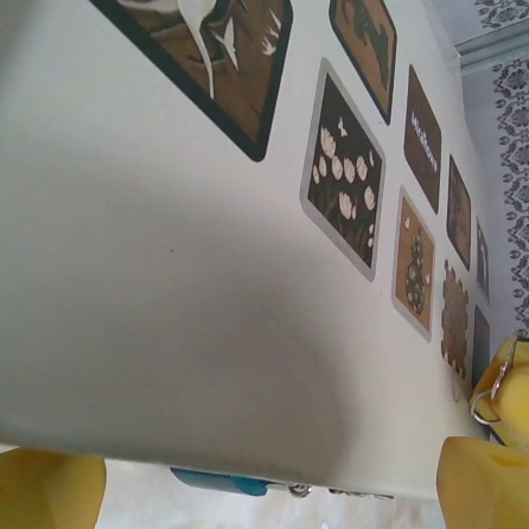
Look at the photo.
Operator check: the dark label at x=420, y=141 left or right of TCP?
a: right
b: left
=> a
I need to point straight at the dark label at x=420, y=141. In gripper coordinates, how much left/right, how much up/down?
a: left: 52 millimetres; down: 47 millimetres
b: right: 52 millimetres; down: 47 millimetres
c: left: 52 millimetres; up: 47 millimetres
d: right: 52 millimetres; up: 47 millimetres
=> d
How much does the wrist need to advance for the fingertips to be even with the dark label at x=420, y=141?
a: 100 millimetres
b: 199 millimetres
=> a
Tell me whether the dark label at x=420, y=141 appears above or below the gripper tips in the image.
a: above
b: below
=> a
